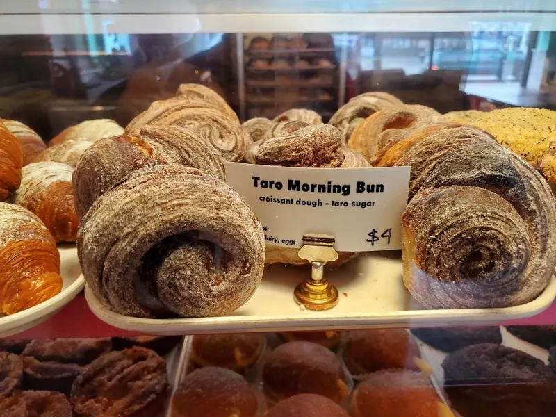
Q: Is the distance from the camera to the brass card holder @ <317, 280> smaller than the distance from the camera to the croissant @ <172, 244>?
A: No.
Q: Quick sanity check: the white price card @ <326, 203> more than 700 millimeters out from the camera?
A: No.
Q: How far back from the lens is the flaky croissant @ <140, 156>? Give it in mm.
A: Its depth is about 389 millimeters.
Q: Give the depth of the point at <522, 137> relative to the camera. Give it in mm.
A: 449 millimeters from the camera.
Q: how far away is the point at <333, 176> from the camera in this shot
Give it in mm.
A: Its depth is about 372 millimeters.
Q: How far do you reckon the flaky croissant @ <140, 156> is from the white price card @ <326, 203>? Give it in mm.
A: Around 109 millimeters, point to point.
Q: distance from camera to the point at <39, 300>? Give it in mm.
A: The depth is 373 millimeters.
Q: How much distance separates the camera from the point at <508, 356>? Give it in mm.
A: The depth is 474 millimeters.
